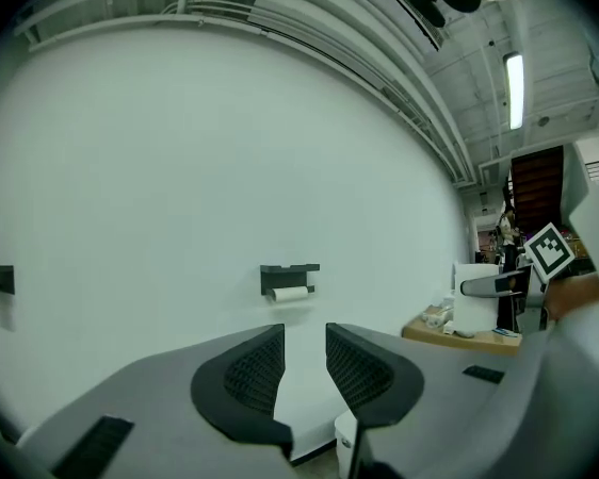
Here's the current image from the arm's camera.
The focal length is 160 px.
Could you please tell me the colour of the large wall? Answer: White
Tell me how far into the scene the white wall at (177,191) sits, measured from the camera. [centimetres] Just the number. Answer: 43.0
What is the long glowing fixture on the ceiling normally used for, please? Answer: Lighting the room
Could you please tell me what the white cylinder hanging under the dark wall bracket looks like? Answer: It looks like a roll of paper.
